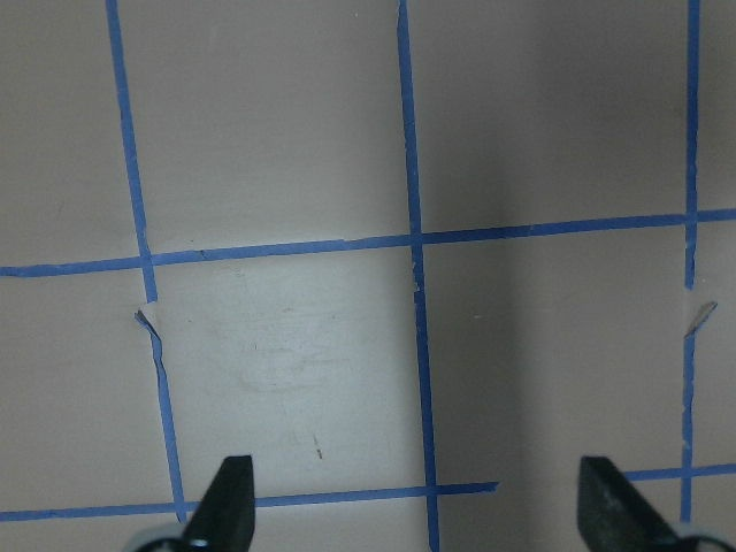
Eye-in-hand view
The depth of the spot at pixel column 342, row 194 is forty-six centimetres.
The spot at pixel column 654, row 520 appears at a camera distance of eleven centimetres.
The camera's distance to the spot at pixel column 370, row 231 comes out to forty-seven centimetres.
The straight-line distance between the spot at pixel column 214, row 213 and the spot at pixel column 654, row 520 is forty-two centimetres.
Straight-line distance, the spot at pixel column 593, row 391 to the spot at pixel column 534, row 239: fifteen centimetres.
